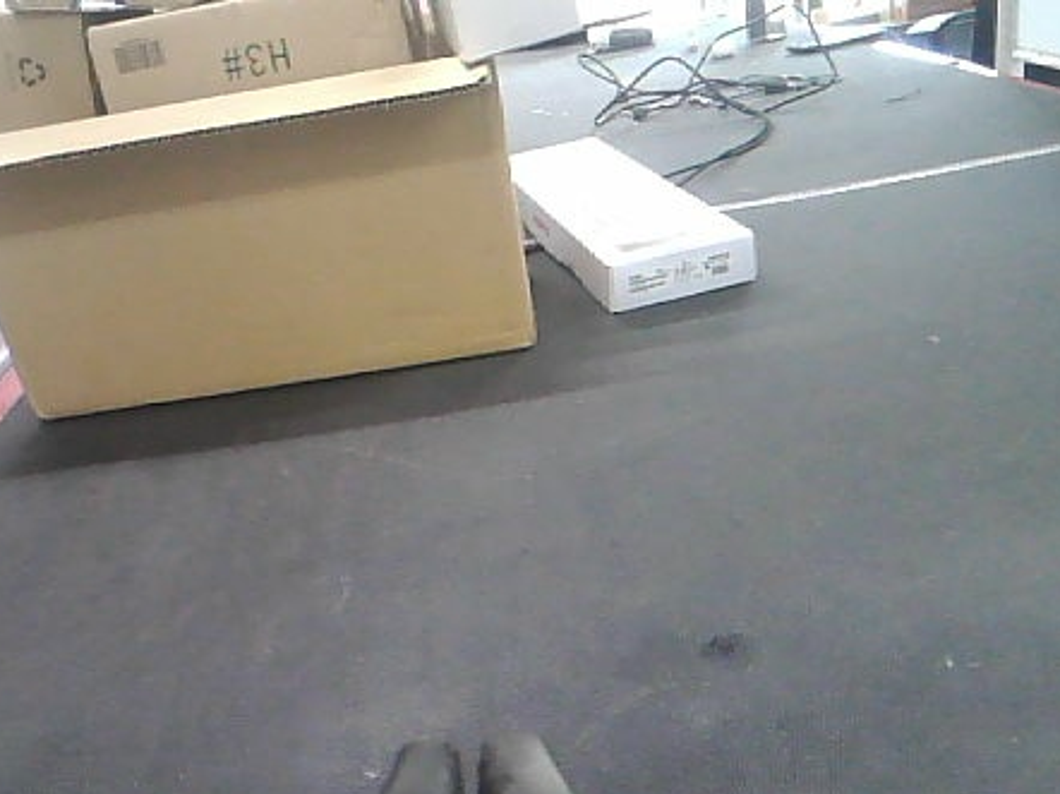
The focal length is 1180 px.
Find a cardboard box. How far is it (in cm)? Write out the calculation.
Pixel: (315, 229)
Endpoints: (182, 105), (226, 389)
Apparent size = √((226 − 182)² + (389 − 105)²) = 287 px
Real size ≈ 24.2 cm
Distance = focal length × real size / apparent size = 1180 × 24.2 / 287 = 99.5 cm
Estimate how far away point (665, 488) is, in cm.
75.8
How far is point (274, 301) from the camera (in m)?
1.00
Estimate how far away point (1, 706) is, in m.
0.66
